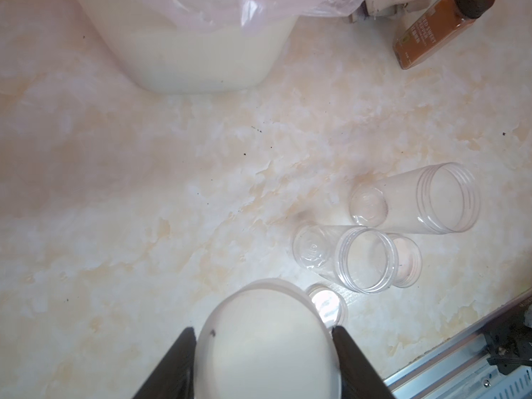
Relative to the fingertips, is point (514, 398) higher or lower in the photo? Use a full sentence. Point (514, 398) is lower in the photo.
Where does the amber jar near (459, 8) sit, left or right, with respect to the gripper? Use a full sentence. To grasp the amber jar near (459, 8), the jaws have to slide right.
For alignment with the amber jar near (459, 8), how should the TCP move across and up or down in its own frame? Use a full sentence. The gripper should go 22.6 centimeters to the right and 14.9 centimeters up.
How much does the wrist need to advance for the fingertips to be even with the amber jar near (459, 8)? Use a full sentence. The forward offset of the amber jar near (459, 8) from the gripper's fingertips along the approach axis is 27.6 centimeters.
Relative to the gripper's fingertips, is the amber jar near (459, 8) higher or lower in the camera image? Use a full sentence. The amber jar near (459, 8) is higher in the camera image.
